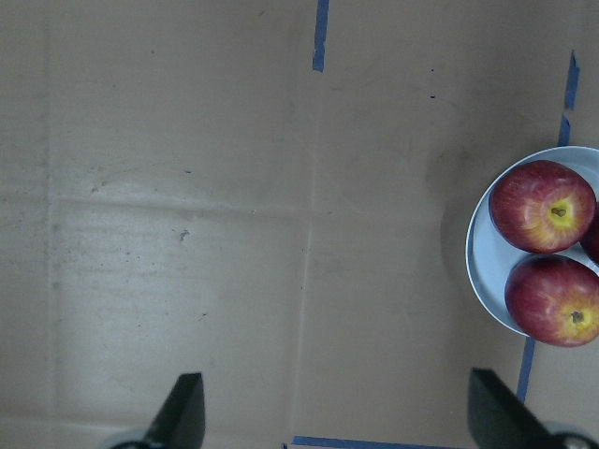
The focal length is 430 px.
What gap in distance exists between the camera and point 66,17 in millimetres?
392

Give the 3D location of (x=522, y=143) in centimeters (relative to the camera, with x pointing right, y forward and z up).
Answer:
(20.8, 40.6, 7.7)

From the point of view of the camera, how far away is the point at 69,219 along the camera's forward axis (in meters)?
0.420

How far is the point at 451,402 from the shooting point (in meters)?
0.446

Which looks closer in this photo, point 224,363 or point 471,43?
point 471,43

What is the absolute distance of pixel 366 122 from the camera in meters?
0.404

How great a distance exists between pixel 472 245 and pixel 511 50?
0.181 meters

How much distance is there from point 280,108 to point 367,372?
275 millimetres

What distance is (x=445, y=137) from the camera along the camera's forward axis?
40.5 cm

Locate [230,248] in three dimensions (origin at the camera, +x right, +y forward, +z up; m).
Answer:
(-0.068, 0.423, -0.022)

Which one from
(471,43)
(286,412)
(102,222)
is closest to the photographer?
(471,43)

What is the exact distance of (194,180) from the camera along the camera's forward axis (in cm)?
41.3

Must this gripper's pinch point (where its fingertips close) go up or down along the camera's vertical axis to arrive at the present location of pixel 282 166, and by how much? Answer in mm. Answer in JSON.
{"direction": "up", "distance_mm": 114}

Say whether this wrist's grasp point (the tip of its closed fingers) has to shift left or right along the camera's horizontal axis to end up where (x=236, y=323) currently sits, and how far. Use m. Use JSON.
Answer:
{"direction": "left", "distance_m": 0.076}

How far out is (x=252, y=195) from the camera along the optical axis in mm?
415

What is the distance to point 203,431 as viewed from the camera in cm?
14.8

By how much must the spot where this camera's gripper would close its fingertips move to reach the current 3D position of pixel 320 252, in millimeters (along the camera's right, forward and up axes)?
(7, 262, 32)

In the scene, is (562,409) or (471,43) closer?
(471,43)

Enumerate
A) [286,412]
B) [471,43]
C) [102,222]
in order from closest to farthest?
[471,43] < [102,222] < [286,412]

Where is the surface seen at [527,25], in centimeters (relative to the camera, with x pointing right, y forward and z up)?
(20.4, 39.0, 18.1)

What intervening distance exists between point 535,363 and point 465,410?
0.085 m

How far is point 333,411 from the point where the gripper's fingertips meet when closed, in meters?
0.317

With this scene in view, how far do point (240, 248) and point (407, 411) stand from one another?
24.0cm

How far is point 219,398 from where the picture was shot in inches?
17.55

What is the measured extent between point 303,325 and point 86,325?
0.218 meters

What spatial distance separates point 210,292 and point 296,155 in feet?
0.519

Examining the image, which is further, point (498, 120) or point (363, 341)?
point (363, 341)
